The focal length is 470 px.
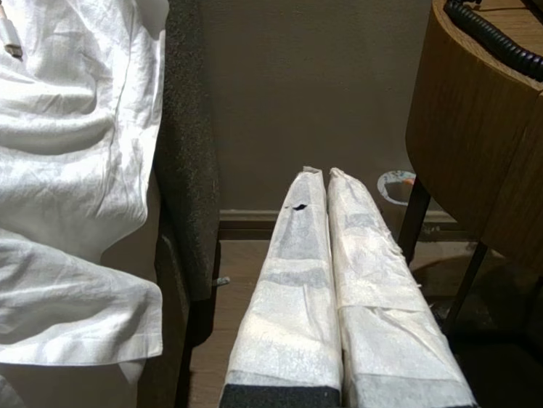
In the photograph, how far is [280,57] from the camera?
754mm

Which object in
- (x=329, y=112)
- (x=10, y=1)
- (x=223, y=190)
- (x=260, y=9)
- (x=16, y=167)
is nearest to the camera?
(x=16, y=167)

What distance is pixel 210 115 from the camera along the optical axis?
78.4 centimetres

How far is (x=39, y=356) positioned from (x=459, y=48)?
0.379m

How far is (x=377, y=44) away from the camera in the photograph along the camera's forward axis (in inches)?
28.94

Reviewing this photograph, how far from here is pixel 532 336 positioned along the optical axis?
831 mm

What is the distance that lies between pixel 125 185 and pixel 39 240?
0.283ft

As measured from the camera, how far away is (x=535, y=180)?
359 millimetres

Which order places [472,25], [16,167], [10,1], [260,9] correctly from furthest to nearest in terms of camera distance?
[260,9] → [472,25] → [10,1] → [16,167]

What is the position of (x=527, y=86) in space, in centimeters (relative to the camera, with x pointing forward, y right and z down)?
(33.3, 18.5, -8.5)

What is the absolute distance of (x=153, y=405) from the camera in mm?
535

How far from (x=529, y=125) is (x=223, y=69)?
53.1 centimetres

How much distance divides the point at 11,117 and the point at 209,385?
2.048 ft

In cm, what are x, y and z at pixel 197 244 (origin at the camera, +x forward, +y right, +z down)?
(69.1, -11.0, 6.1)

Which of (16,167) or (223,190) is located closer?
(16,167)

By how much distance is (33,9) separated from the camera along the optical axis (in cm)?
33.6

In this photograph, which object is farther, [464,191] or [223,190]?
[223,190]

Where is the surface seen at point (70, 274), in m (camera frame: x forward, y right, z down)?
(0.268, -0.116, 0.041)

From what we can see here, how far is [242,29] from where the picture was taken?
72.0 centimetres

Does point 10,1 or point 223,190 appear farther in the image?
point 223,190

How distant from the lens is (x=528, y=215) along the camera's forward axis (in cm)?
38.0

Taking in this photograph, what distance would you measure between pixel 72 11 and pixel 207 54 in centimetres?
39.4

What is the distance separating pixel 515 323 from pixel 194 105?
692mm
